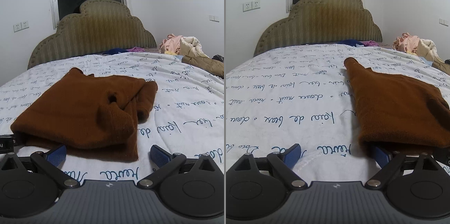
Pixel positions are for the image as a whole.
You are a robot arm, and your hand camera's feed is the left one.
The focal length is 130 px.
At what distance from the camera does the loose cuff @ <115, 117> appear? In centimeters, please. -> Roughly 14 centimeters.
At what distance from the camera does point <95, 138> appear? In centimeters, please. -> Roughly 14 centimeters.
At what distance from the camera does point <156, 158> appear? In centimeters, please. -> Roughly 12 centimeters.
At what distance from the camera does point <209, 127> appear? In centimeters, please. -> Roughly 16 centimeters.
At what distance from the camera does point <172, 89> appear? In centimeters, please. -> Roughly 29 centimeters.
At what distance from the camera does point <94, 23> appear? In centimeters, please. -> Roughly 128 centimeters.
